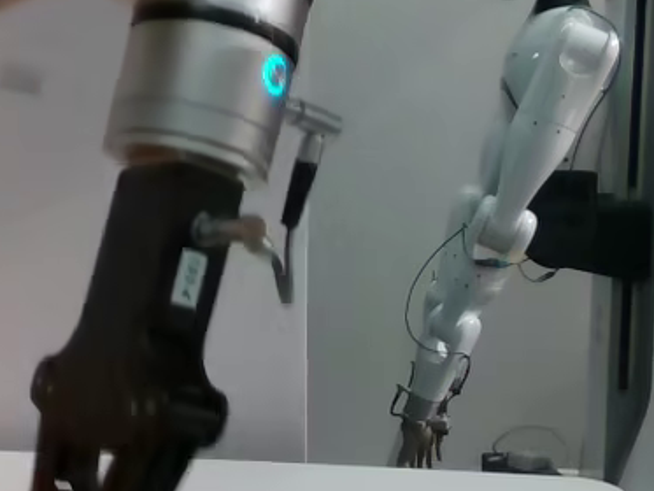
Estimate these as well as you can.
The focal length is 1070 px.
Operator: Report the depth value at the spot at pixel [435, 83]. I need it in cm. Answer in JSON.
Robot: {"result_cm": 275}
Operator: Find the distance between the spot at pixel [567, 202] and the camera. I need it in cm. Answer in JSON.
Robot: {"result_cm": 192}
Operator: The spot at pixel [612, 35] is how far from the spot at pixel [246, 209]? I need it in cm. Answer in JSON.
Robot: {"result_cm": 122}
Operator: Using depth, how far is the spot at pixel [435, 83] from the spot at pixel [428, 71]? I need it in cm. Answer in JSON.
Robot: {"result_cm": 4}
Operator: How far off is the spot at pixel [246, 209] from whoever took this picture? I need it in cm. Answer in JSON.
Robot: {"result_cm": 75}
